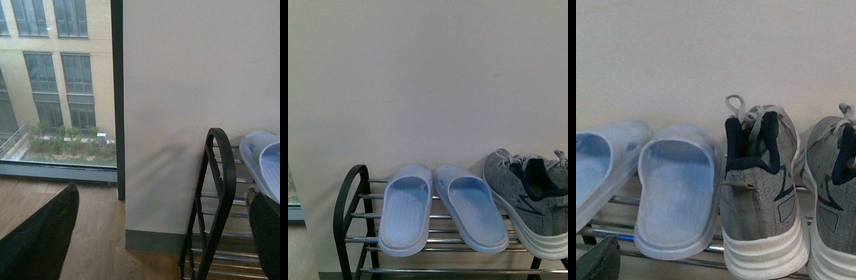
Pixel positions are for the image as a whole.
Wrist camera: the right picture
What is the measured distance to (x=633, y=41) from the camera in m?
0.501

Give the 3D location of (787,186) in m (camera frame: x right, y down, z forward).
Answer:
(0.061, 0.040, 0.319)

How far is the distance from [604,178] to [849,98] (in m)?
0.306

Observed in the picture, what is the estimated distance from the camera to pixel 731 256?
13.20 inches

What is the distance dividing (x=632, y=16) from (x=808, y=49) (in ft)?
0.721

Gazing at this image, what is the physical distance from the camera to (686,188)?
445 millimetres

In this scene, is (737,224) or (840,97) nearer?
(737,224)

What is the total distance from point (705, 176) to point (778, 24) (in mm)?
198

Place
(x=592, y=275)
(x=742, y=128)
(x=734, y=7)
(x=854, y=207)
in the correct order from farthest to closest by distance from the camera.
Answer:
(x=734, y=7) > (x=742, y=128) > (x=854, y=207) > (x=592, y=275)

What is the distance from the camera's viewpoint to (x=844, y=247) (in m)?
0.296

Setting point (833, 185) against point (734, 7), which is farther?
point (734, 7)

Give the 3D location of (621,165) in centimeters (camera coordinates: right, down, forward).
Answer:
(-10.8, 3.0, 44.6)

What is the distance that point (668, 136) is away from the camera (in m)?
0.467

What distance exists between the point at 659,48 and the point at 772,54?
0.473 ft

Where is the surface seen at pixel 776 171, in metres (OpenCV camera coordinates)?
(0.050, 0.026, 0.309)

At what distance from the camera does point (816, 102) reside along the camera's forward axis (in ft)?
1.561

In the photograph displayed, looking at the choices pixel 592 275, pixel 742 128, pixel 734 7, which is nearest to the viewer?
pixel 592 275

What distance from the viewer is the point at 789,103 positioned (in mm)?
484

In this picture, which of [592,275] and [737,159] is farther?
[737,159]

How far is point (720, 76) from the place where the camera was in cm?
49.2

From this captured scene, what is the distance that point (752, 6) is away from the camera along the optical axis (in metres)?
0.445

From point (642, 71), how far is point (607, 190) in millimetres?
172

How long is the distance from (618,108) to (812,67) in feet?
0.895
